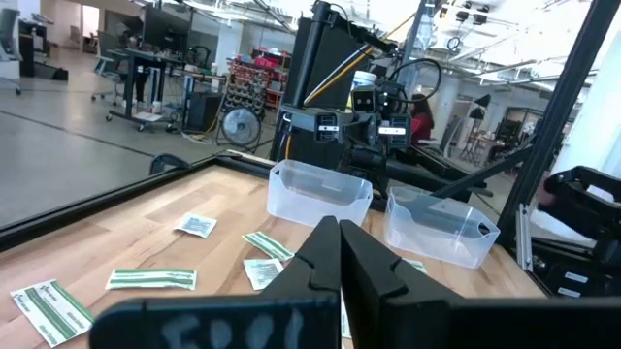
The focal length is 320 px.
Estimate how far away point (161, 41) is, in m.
3.080
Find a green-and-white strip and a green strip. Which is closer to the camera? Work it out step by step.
Green-and-white strip: pixel (126, 277), depth ≈ 30.5 cm
Green strip: pixel (82, 310), depth ≈ 26.2 cm
Comparison: 26.2 < 30.5
Answer: green strip
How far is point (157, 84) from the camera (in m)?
3.352
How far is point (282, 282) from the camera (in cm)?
6.4
